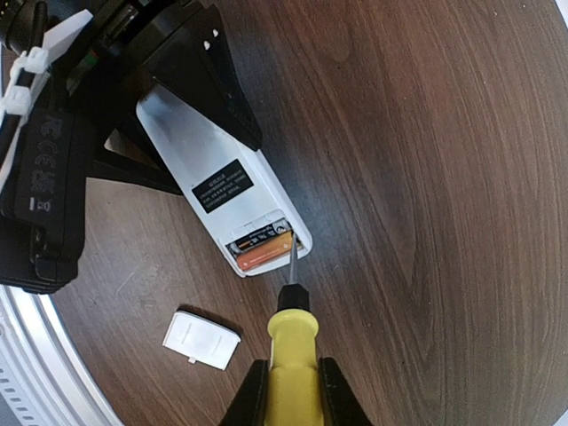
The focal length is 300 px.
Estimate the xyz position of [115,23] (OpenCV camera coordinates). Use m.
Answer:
(-0.063, -0.069, 0.083)

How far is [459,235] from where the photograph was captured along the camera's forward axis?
0.230 m

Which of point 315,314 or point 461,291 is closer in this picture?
point 315,314

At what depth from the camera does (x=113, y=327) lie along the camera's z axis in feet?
0.602

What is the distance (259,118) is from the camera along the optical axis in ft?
0.638

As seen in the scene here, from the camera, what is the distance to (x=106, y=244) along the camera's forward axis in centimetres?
18.0

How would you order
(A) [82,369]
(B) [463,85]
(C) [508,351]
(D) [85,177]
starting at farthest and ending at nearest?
(C) [508,351]
(B) [463,85]
(A) [82,369]
(D) [85,177]

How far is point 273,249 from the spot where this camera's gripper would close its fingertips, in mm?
88

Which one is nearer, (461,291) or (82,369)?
(82,369)

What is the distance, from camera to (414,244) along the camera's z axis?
0.725 ft

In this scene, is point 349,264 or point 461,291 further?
point 461,291

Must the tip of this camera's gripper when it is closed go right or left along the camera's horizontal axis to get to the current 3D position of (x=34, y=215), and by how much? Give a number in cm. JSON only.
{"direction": "left", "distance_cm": 6.3}

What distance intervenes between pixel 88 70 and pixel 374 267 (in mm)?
212

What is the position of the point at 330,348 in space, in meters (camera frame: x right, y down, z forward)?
(0.032, 0.105, 0.214)

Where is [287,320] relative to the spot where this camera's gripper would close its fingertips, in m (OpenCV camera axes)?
(-0.002, -0.015, 0.011)

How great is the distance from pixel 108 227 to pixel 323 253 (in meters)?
0.150

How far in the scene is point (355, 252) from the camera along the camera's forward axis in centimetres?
21.2

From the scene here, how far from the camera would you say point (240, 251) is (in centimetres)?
17.9

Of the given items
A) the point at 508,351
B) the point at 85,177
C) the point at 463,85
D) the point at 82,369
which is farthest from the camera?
the point at 508,351

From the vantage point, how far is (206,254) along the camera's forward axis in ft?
0.635

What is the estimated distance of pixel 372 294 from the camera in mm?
217

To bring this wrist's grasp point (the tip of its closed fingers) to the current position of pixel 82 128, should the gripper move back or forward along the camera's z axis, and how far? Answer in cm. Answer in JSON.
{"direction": "back", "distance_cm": 1.8}

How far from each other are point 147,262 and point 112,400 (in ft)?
0.433

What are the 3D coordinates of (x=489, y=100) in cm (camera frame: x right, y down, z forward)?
(19.2, -10.6, 23.0)

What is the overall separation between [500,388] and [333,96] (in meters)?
0.384

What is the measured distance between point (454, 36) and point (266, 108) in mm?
197

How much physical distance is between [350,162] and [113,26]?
0.551ft
